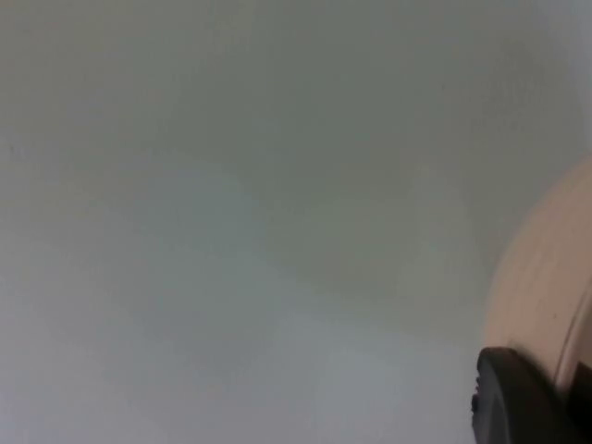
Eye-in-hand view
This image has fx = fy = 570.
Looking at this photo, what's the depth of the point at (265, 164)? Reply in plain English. Close to 20.6 cm.
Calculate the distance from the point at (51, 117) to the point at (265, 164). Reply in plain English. roughly 7.2 cm
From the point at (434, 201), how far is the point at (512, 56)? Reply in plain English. approx 6.4 cm
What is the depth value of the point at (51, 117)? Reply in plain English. Estimated at 18.6 cm.
